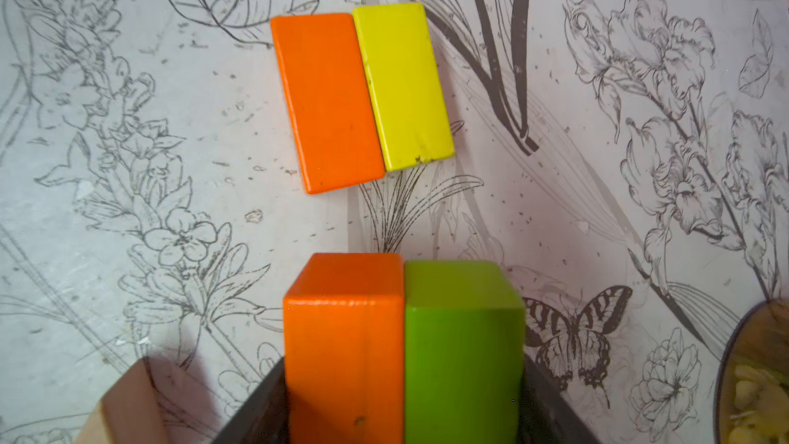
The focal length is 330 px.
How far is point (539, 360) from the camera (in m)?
0.177
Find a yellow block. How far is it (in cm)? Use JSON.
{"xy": [412, 123], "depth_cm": 12.7}
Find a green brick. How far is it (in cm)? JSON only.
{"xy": [464, 306], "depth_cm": 7.9}
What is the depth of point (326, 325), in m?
0.079
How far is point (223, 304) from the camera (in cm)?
13.2
